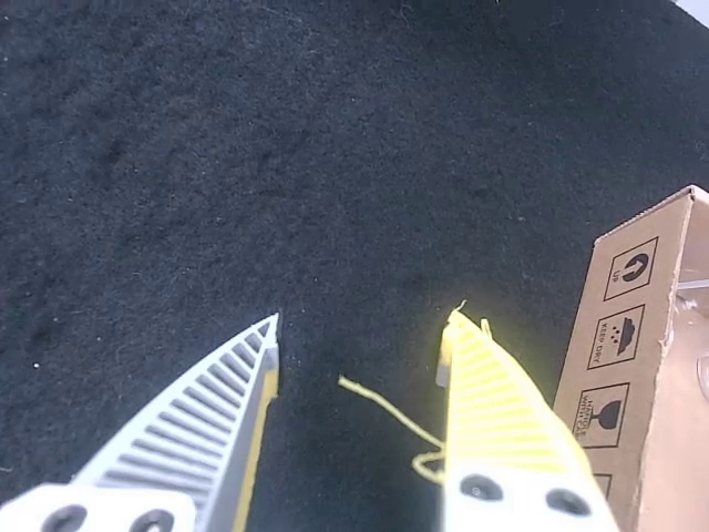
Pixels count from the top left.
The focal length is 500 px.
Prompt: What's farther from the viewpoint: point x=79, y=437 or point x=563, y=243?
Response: point x=563, y=243

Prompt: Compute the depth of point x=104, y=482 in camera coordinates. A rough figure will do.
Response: 79 millimeters

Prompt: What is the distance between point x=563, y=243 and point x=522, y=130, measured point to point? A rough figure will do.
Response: 61 millimeters

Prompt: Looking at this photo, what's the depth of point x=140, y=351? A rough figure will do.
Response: 167 millimeters

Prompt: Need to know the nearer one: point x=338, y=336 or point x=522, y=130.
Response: point x=338, y=336

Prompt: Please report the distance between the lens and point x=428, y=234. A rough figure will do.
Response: 214 millimeters

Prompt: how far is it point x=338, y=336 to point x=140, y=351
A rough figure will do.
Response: 68 millimeters

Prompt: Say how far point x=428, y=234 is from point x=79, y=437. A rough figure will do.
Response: 146 millimeters

